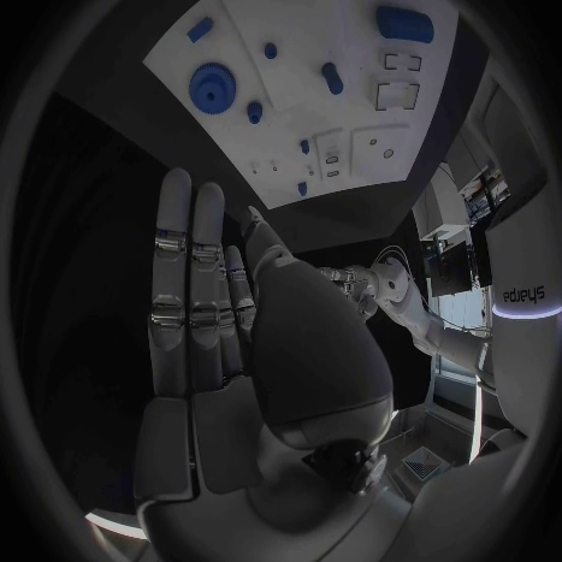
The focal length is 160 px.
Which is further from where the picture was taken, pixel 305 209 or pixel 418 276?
pixel 418 276

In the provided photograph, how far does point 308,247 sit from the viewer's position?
0.725m

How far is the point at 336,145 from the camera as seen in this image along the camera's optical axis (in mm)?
236

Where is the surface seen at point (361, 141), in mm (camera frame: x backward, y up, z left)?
(-223, 195, -144)

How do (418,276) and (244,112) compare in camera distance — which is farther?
(418,276)

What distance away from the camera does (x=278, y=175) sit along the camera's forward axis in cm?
31.1

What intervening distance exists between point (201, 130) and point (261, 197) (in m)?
0.199

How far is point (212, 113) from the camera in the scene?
160mm

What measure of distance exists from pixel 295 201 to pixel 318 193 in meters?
0.062

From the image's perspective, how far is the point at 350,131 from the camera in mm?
213

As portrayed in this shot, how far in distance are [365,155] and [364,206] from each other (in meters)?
0.200

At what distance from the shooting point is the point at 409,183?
1.042 ft

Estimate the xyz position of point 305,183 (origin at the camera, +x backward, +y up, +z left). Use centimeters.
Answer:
(-33.3, 17.3, -5.5)

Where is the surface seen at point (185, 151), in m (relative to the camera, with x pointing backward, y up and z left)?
(-0.221, 0.187, 0.168)

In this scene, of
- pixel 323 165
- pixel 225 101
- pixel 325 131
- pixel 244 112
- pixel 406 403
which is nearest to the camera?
pixel 225 101

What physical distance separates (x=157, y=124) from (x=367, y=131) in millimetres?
340

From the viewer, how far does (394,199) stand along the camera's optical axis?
15.28 inches

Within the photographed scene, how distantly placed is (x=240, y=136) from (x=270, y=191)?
150mm

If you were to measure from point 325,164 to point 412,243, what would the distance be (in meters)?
1.293

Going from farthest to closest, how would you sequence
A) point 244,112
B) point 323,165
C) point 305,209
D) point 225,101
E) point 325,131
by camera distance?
point 305,209, point 323,165, point 325,131, point 244,112, point 225,101

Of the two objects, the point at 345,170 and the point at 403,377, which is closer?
the point at 345,170

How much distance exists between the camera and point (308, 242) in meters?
0.673

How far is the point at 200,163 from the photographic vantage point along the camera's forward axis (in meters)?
0.254
